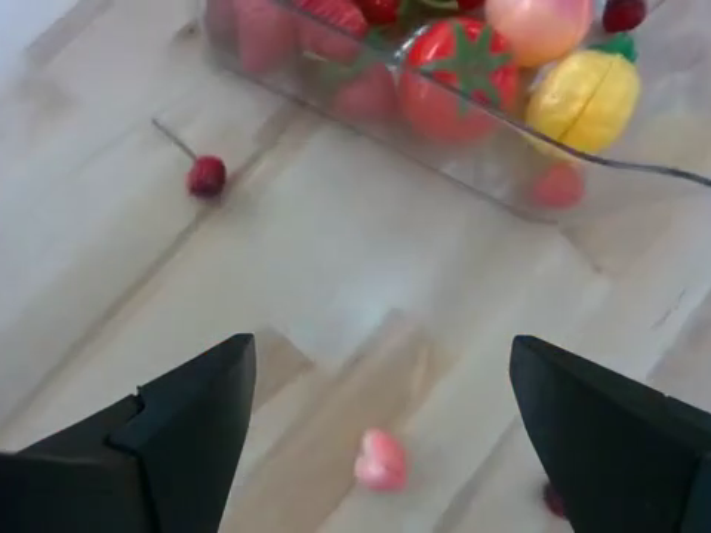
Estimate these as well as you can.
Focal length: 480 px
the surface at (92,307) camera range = 22 centimeters
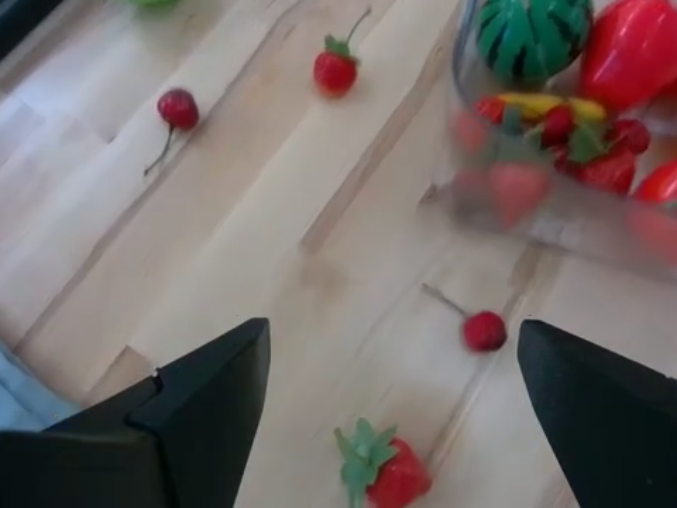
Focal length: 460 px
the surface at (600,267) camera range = 25 centimeters
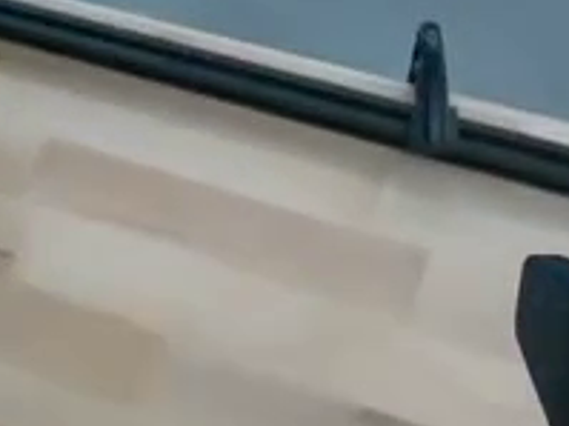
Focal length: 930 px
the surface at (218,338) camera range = 48 centimeters
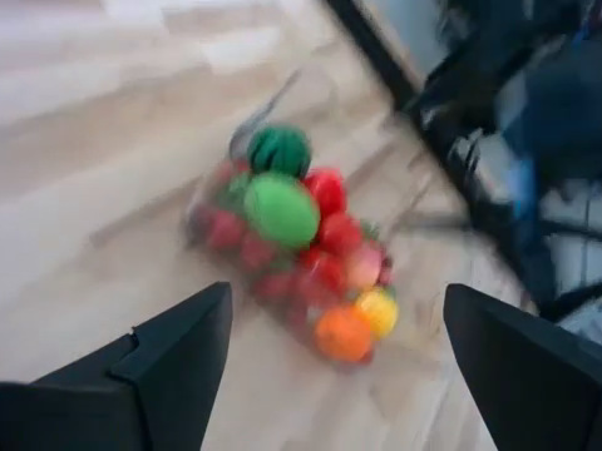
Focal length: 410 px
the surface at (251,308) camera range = 35 centimeters
